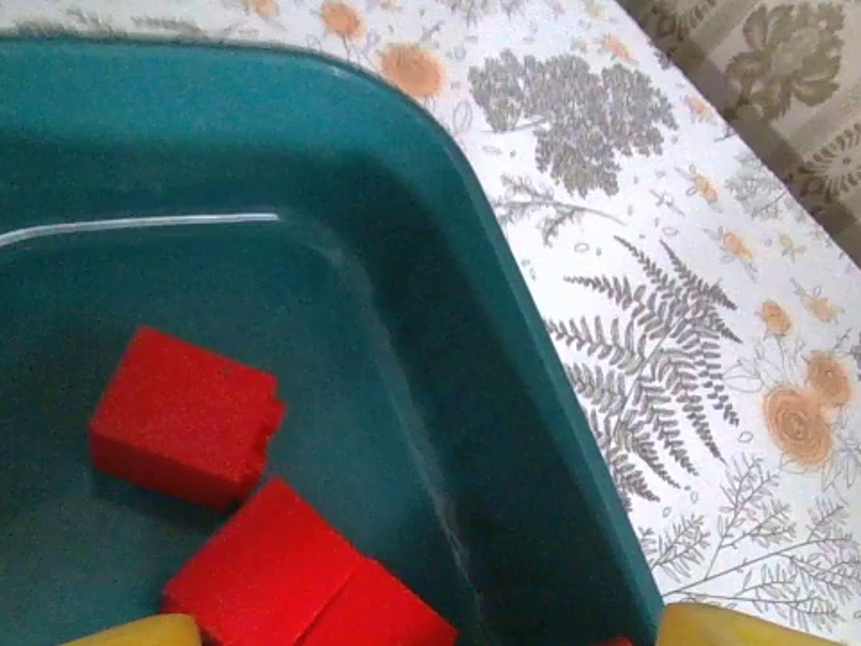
[request] Judging by the photo, is the small red lego near 185,423 more to the left or more to the right than the teal tray near 49,195?
[reply] right
[request] The teal tray near 49,195 doesn't move. Which direction in the frame, up or down, does the small red lego near 185,423 have to travel to reach it?
[reply] up
[request] Estimate the width of the small red lego near 185,423: is it above 8 cm?
[reply] no
